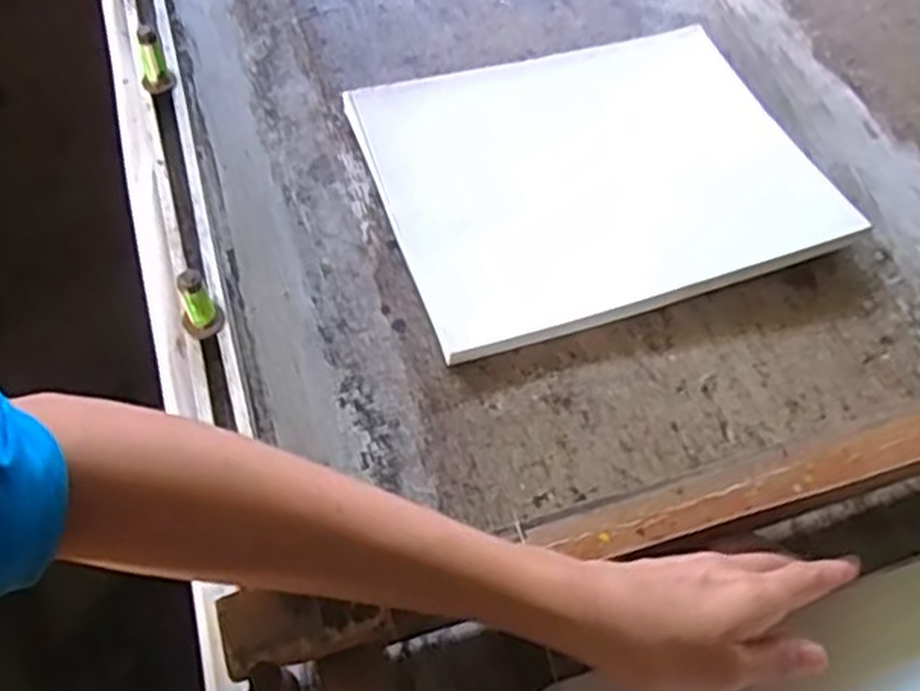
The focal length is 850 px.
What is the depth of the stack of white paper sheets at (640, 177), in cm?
56.0
